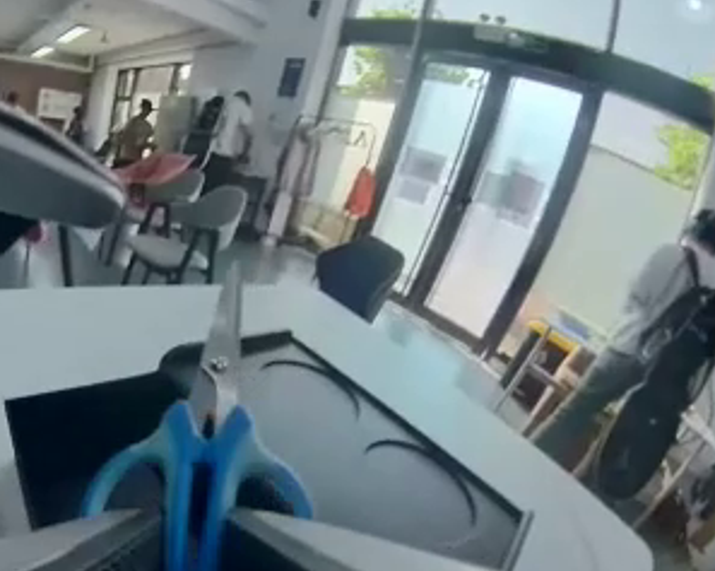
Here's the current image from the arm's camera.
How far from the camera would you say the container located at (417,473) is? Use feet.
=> Around 0.8 ft
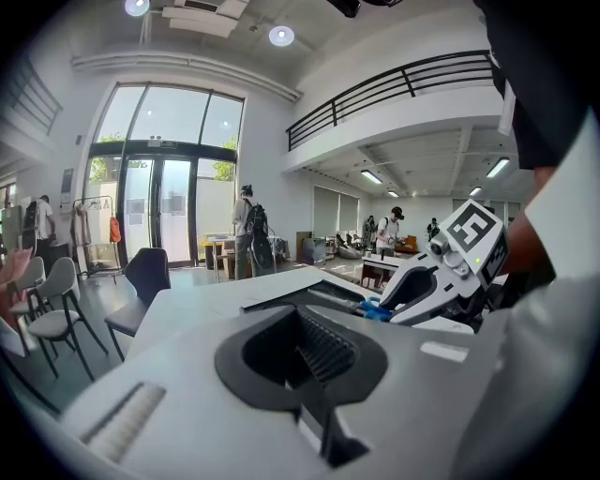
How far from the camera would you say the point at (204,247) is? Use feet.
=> Around 9.0 ft
